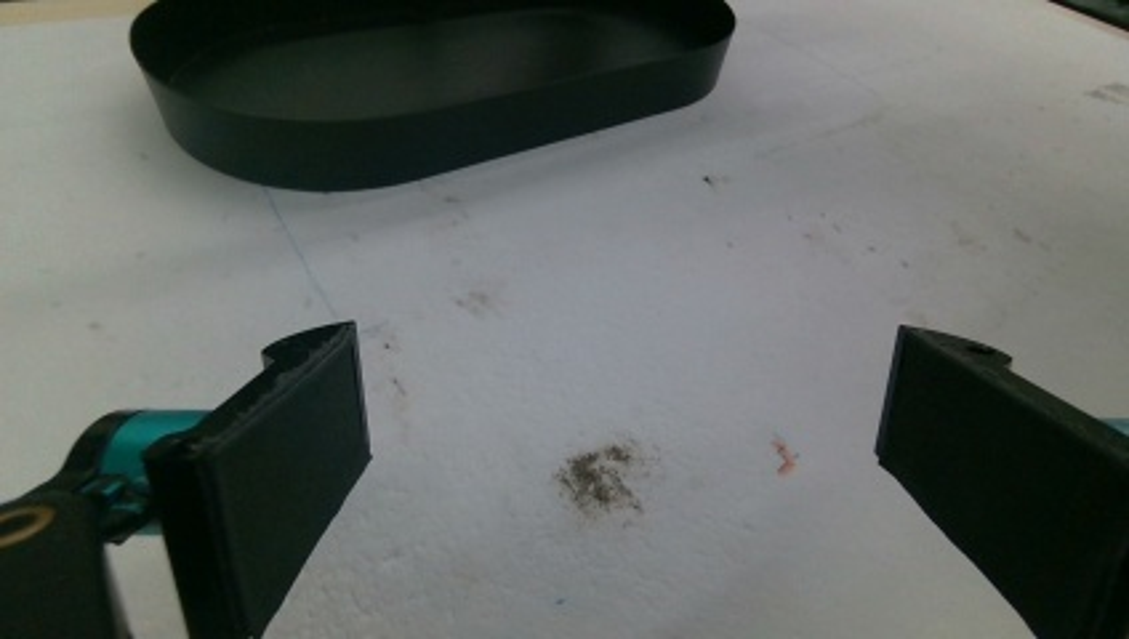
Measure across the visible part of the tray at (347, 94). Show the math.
Actual size ≈ 24.5 cm
Opposite edges: (155, 95), (701, 95)
Apparent size = 701 - 155 = 546 px
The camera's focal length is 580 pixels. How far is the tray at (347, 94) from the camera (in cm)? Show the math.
Distance = focal length × actual size / apparent size = 580 × 24.5 / 546 = 26.0 cm
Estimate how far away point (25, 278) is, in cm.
18.2
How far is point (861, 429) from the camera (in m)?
0.181
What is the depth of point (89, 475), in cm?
6.7
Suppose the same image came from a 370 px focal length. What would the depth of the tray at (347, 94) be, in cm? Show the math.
Distance = focal length × actual size / apparent size = 370 × 24.5 / 546 = 16.6 cm
